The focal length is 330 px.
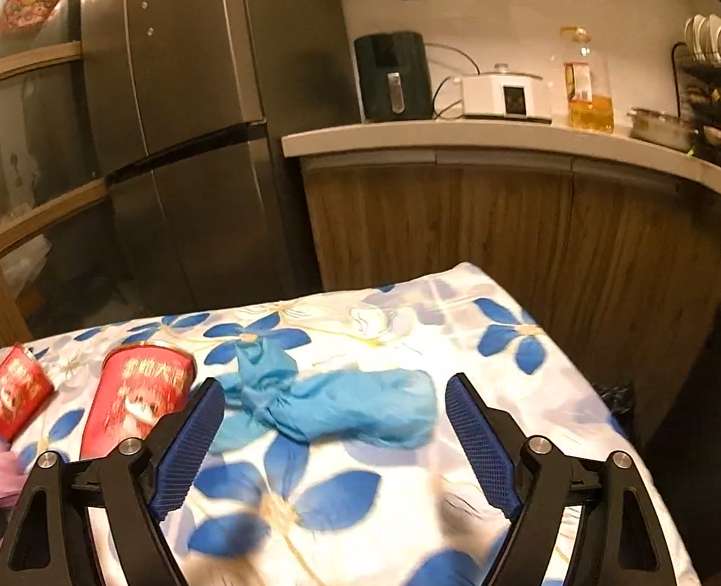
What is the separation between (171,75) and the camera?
1.753ft

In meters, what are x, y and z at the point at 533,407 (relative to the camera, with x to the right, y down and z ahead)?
(0.118, 0.077, 0.188)

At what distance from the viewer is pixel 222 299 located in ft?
2.804

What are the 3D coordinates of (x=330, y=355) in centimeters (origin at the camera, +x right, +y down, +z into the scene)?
(-2.3, 4.9, 25.5)

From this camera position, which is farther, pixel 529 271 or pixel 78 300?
pixel 78 300

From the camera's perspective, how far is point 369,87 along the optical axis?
821 mm

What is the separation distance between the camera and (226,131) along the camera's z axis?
0.588m

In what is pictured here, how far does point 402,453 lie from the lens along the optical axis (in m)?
0.168

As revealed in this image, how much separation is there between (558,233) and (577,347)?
1.045 feet

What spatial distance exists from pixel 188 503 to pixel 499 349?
24.4 cm

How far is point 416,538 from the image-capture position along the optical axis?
11.8cm

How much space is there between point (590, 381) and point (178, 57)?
4.409 ft

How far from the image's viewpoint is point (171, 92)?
55.9cm

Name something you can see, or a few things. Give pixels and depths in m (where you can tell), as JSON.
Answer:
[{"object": "pale counter", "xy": [499, 136], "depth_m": 0.530}, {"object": "tall steel multi-door refrigerator", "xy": [190, 133], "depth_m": 0.606}, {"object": "dish rack", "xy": [712, 64]}, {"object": "cooking-oil bottle", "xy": [587, 90]}, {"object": "flower-print cloth", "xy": [445, 330], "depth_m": 0.277}, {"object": "white slow cooker", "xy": [507, 97], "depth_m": 0.658}]

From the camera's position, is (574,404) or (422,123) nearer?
(574,404)

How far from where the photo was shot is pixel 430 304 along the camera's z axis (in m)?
0.317

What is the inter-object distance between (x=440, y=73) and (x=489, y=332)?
1.052 metres

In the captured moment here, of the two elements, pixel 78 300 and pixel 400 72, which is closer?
pixel 400 72
